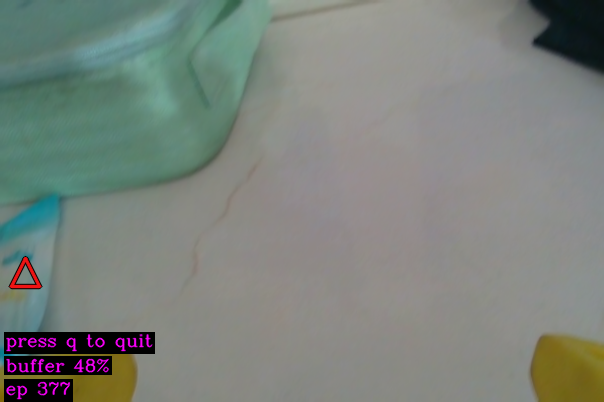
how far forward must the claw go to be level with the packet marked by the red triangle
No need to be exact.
11 cm
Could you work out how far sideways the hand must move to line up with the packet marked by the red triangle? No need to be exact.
left by 17 cm
